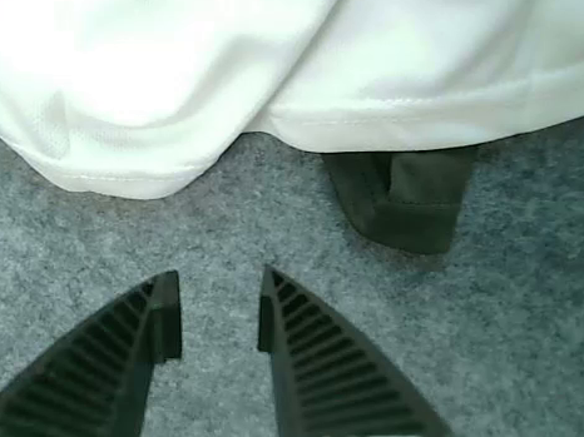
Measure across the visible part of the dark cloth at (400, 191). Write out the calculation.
Real span ≈ 3.3 cm
Edges: (399, 153), (404, 251)
Span in pixels = √((404 - 399)² + (251 - 153)²) = 98 px
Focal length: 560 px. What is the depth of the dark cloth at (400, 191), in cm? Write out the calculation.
Depth = focal length · real span / span in pixels = 560 · 3.3 / 98 = 18.9 cm
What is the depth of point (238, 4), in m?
0.158
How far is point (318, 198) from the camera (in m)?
0.201
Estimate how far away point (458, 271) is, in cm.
19.8
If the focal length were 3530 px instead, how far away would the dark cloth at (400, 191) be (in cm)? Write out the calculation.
Depth = focal length · real span / span in pixels = 3530 · 3.3 / 98 = 118.9 cm
